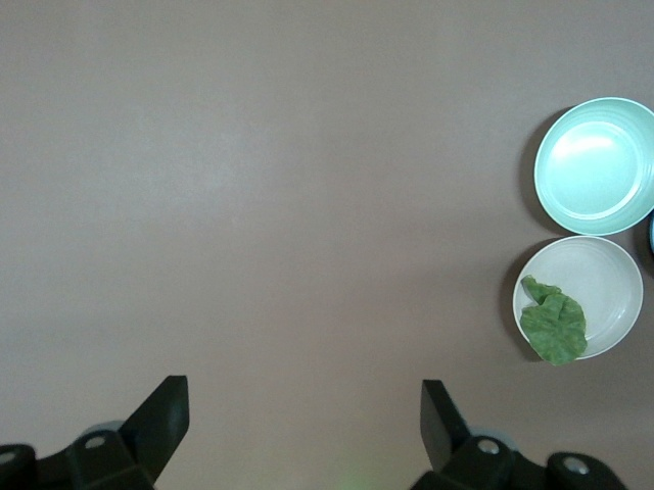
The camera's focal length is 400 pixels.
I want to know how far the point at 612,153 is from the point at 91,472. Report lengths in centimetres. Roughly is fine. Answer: 71 cm.
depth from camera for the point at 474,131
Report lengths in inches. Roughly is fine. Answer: 23 in.
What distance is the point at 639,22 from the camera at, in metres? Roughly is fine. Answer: 0.56 m.
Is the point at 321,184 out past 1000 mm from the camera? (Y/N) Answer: N.
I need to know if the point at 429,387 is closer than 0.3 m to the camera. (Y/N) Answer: Y.
